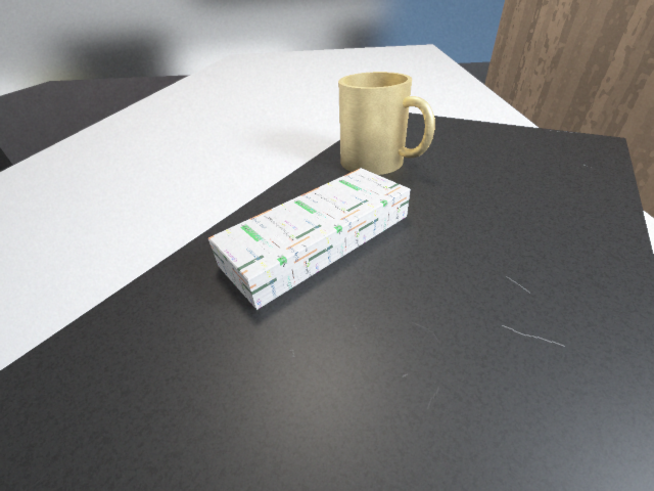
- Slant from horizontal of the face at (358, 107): 90°
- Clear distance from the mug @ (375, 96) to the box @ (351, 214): 45 mm
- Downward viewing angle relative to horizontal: 39°
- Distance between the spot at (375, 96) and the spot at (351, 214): 141 mm
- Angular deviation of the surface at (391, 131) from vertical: 0°
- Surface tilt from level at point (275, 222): 0°
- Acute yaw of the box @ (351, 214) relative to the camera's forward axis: 52°
